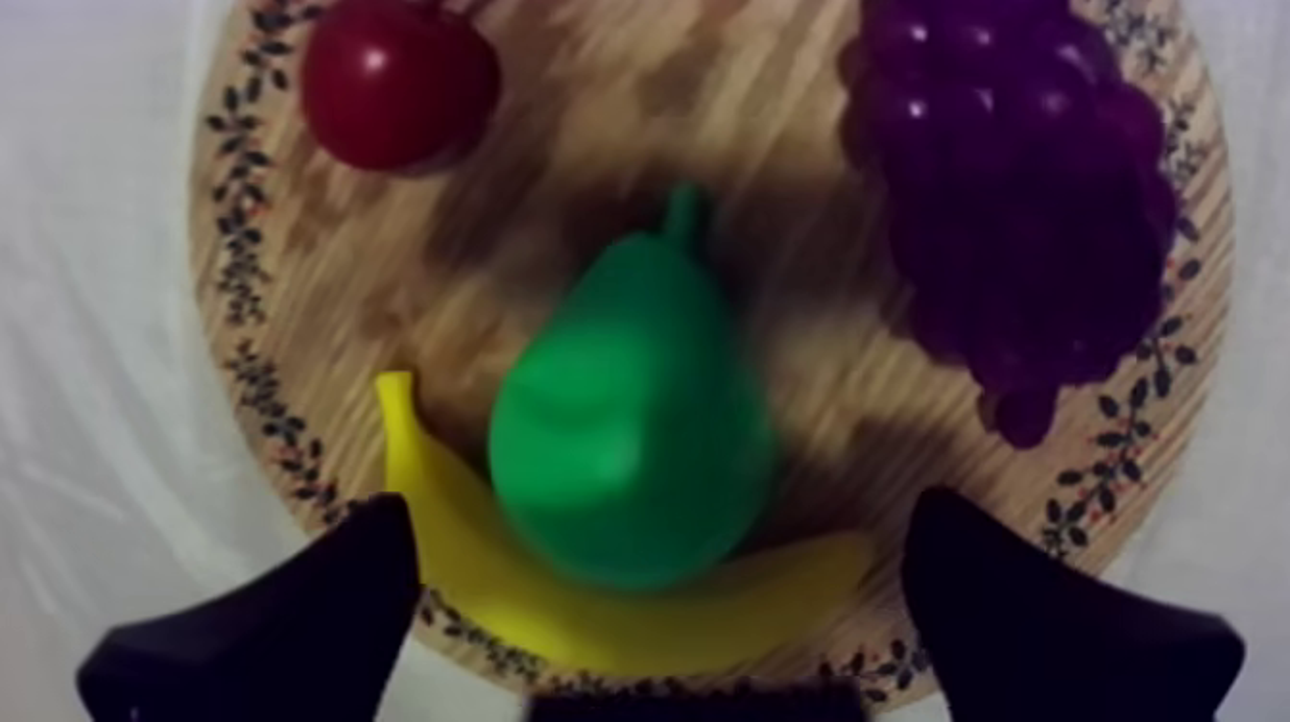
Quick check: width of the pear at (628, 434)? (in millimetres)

62 mm

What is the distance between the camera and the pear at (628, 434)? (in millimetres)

156 mm

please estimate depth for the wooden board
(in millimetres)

223 mm

